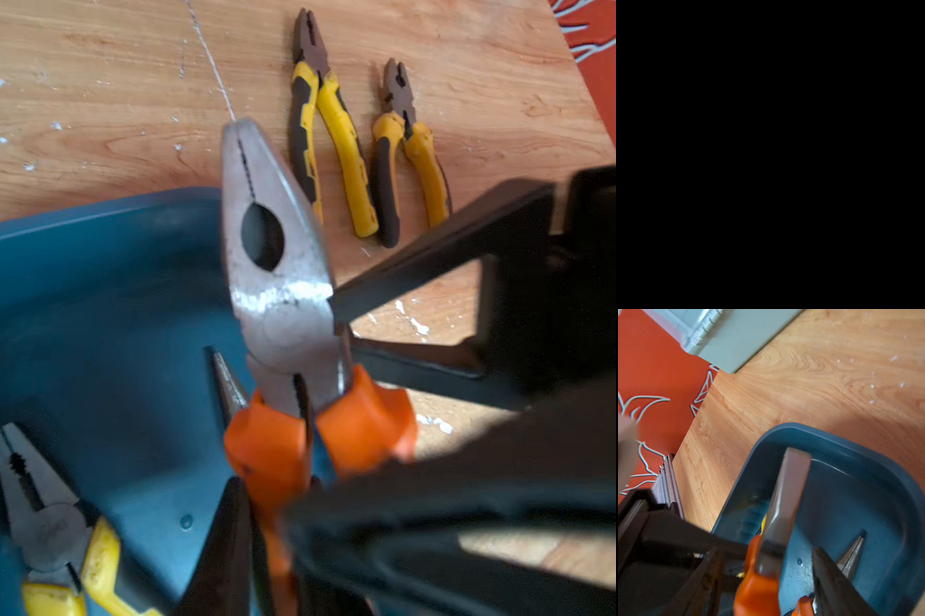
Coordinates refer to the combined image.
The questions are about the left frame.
| depth reading for the spot at 56,531 | 122 millimetres |
| the spot at 299,525 depth (from camera) | 74 millimetres |
| measured distance the spot at 43,370 to the spot at 299,525 | 136 millimetres |
| the spot at 281,322 observed depth | 83 millimetres |
| depth of the orange-handled pliers located at 273,276 | 80 millimetres |
| the spot at 43,370 range from camera | 142 millimetres |
